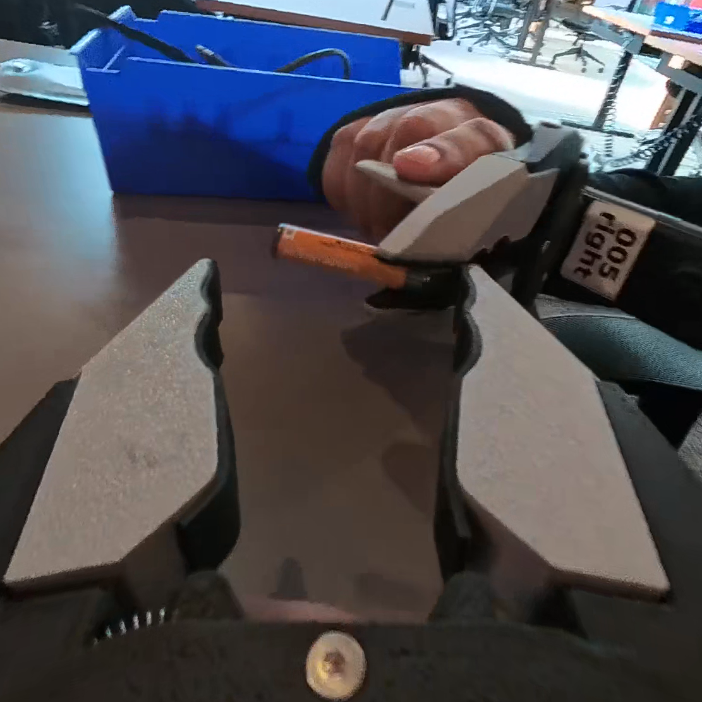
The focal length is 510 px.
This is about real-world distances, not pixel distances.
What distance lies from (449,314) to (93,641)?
0.293 metres

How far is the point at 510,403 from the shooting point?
0.088 metres

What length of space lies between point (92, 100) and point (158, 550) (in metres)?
0.368

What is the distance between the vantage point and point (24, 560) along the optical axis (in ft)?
0.210

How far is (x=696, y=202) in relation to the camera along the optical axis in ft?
1.187

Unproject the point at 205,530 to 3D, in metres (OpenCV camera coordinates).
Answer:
(-0.020, 0.024, 0.073)

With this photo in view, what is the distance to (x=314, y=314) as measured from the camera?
1.017ft

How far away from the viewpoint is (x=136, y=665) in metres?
0.052

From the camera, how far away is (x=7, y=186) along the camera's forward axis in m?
0.374

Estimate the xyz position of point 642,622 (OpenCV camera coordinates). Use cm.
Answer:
(3.3, 3.0, 6.1)

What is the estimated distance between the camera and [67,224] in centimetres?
34.5

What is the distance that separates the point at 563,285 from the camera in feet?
0.854

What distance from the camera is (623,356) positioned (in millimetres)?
428

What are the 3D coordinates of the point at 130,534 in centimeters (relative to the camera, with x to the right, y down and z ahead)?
(-2.8, 2.3, 6.7)
